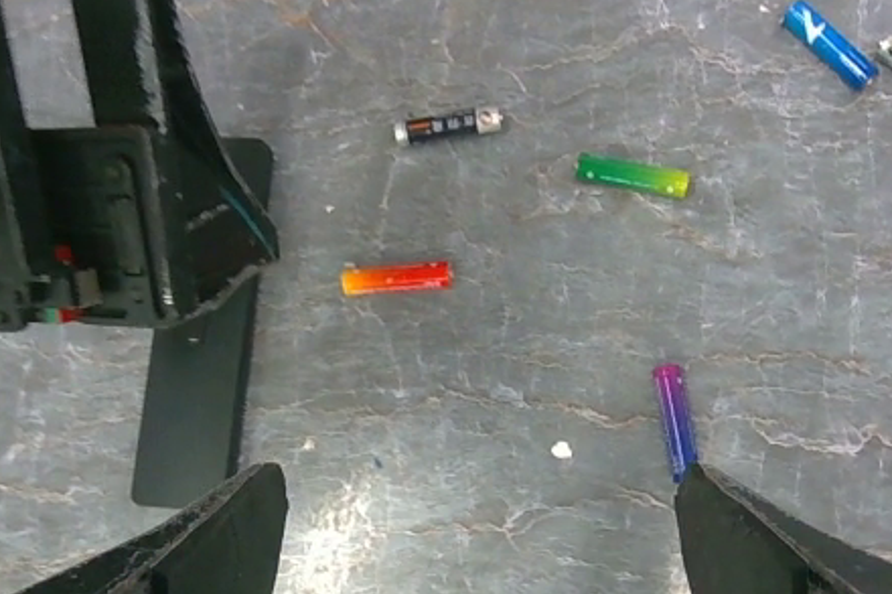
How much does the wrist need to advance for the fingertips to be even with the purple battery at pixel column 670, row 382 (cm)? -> 10.3 cm ahead.
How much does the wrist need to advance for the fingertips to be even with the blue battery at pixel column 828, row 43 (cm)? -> 20.8 cm ahead.
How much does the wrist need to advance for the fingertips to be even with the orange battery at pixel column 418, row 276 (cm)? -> 14.6 cm ahead.
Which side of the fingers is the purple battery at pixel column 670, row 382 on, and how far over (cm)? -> From here, 6.9 cm to the right.
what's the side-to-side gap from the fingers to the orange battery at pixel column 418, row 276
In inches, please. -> From here, 0.9 in to the left.
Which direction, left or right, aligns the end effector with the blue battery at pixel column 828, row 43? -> Hmm, right.
